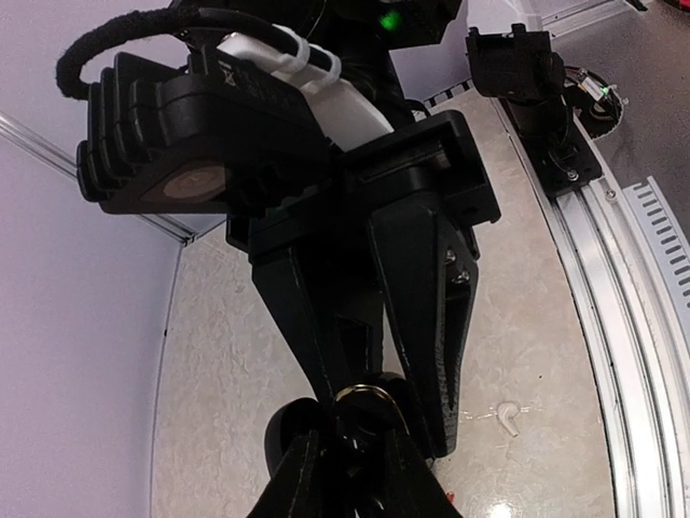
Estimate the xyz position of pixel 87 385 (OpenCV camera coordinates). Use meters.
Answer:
(-0.476, 0.232, 0.565)

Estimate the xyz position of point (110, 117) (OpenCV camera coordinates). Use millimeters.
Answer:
(-40, -24, 54)

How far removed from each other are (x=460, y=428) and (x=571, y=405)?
0.10m

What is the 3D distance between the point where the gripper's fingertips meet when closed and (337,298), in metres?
0.05

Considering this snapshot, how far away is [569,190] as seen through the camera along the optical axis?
34.7 centimetres

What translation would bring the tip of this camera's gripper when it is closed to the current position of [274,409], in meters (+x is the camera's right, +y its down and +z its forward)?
(-0.094, 0.144, 0.370)

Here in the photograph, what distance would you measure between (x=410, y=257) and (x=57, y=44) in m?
0.69

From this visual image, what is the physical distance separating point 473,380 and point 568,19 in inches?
21.10

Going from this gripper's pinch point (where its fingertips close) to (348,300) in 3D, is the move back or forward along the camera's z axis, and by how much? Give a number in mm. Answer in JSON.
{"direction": "forward", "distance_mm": 44}

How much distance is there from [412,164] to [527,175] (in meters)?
0.34

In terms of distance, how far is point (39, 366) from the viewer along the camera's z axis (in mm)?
496

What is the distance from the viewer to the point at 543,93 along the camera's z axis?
0.31m

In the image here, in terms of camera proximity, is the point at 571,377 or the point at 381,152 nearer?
the point at 381,152

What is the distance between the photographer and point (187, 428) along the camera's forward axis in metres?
0.55

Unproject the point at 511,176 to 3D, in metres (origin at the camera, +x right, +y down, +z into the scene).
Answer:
(0.189, -0.095, 0.402)

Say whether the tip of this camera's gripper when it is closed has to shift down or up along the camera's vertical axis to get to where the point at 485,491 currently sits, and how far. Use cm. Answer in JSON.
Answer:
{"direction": "down", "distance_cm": 15.5}

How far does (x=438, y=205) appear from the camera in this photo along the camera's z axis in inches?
4.25

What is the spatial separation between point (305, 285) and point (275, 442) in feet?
0.16

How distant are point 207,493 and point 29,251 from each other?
21.01 inches

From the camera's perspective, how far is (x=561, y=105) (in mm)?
339

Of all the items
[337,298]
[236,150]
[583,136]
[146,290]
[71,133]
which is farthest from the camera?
[146,290]

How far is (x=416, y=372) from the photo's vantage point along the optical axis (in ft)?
0.34

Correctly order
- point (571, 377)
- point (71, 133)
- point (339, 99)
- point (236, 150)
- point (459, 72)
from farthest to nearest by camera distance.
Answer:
point (71, 133) > point (459, 72) > point (571, 377) > point (339, 99) > point (236, 150)

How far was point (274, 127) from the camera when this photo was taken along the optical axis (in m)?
0.07

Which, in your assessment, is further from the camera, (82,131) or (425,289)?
(82,131)

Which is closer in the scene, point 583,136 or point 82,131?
point 583,136

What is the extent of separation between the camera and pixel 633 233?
0.29 meters
